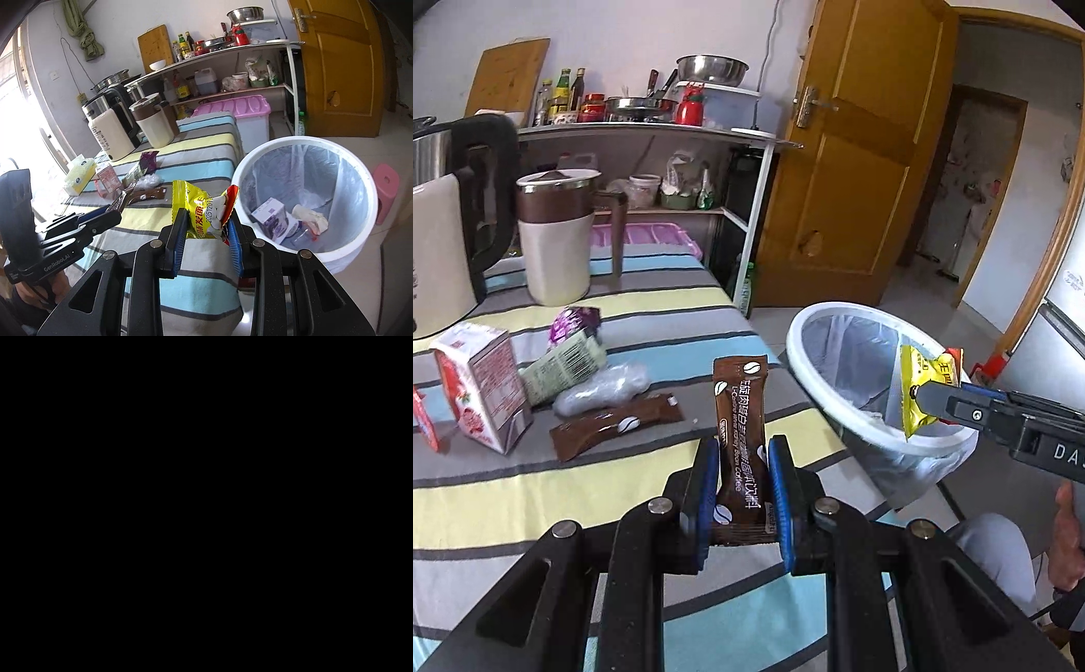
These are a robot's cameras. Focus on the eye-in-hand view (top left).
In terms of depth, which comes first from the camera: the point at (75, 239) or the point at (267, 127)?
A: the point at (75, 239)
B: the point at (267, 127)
A
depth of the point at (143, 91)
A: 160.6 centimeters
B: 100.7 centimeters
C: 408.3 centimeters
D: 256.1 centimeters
B
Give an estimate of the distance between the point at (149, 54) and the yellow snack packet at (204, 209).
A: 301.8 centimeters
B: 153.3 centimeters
B
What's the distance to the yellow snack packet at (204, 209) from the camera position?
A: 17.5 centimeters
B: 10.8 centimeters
B
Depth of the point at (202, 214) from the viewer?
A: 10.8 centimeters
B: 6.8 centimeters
A
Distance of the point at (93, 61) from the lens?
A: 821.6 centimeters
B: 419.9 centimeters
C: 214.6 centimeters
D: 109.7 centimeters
D
